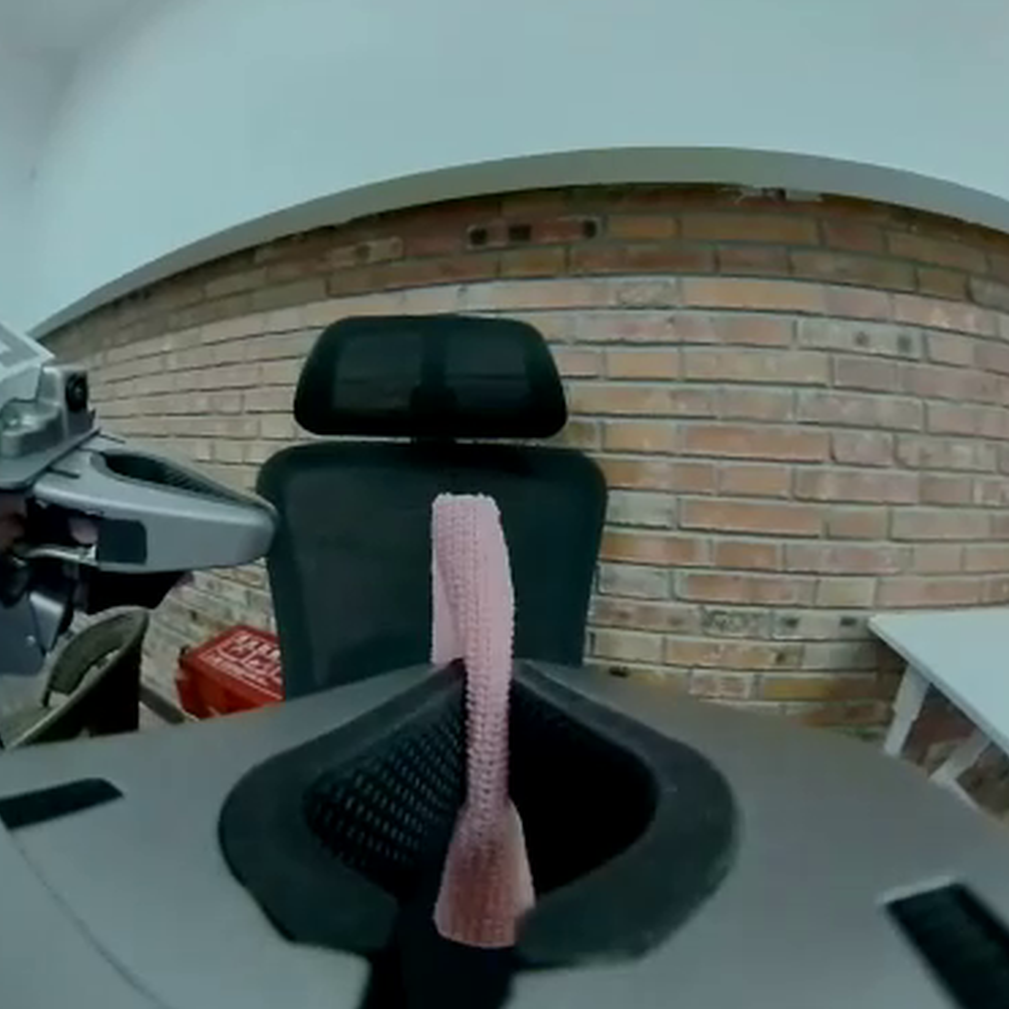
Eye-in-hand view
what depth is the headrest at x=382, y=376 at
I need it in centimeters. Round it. 55 cm.
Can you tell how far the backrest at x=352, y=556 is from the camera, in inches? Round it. 23 in.
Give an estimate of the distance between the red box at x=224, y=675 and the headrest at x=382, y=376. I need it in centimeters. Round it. 73 cm.
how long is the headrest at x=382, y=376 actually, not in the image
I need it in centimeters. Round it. 35 cm.
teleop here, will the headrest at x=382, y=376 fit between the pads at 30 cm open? Yes.
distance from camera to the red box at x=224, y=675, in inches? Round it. 28 in.
